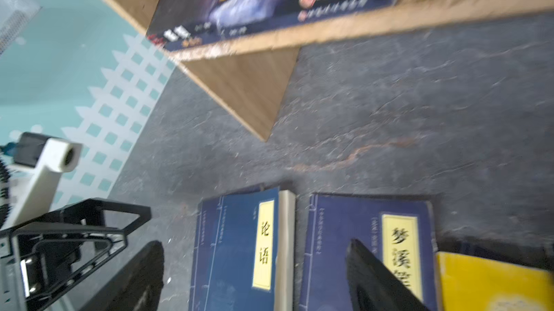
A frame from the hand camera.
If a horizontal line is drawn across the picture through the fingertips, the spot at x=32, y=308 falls below it.
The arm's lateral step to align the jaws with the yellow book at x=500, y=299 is 18.9 cm to the right.
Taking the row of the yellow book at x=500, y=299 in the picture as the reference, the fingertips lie above it.
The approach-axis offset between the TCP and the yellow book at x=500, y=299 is 3.6 cm.
